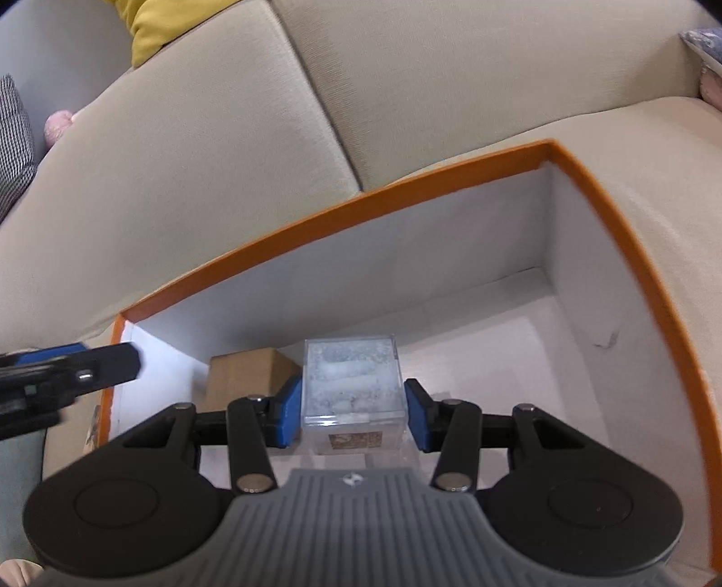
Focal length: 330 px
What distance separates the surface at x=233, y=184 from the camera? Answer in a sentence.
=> The distance between the lens and the surface at x=233, y=184 is 34.4 cm.
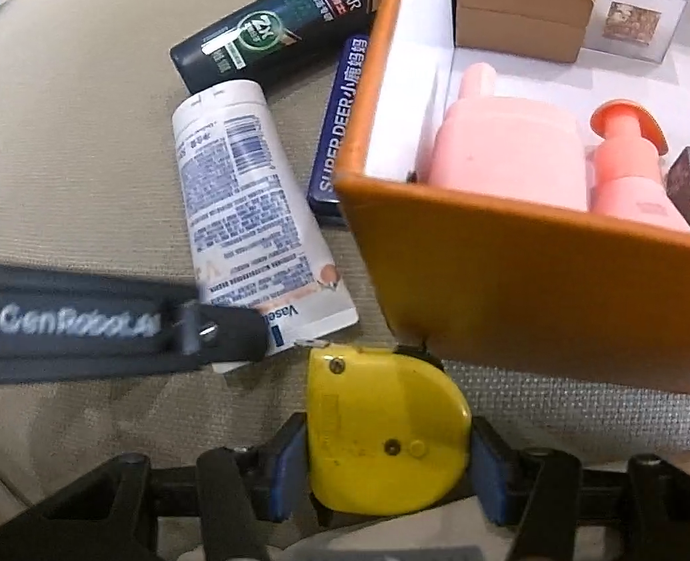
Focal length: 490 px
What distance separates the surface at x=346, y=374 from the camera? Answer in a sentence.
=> The distance between the lens and the surface at x=346, y=374 is 11.2 cm.
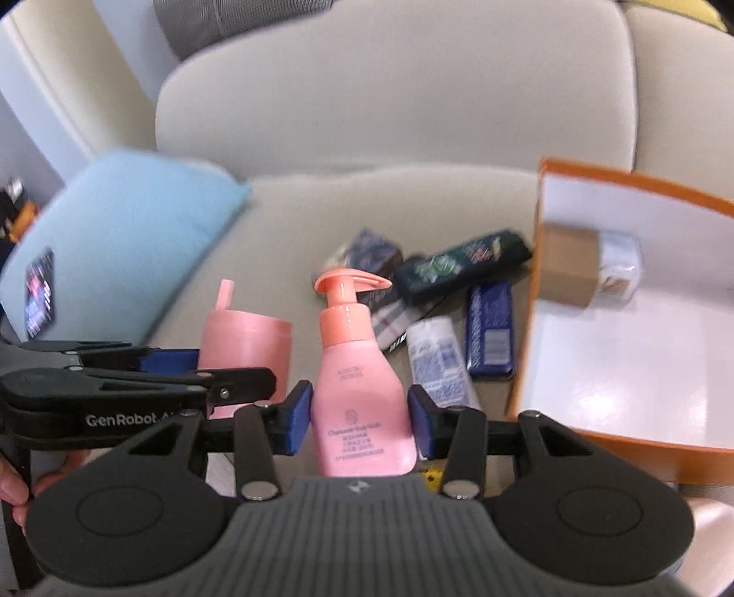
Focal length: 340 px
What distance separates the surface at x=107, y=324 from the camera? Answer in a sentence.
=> The distance between the lens and the surface at x=107, y=324 is 37.6 cm.
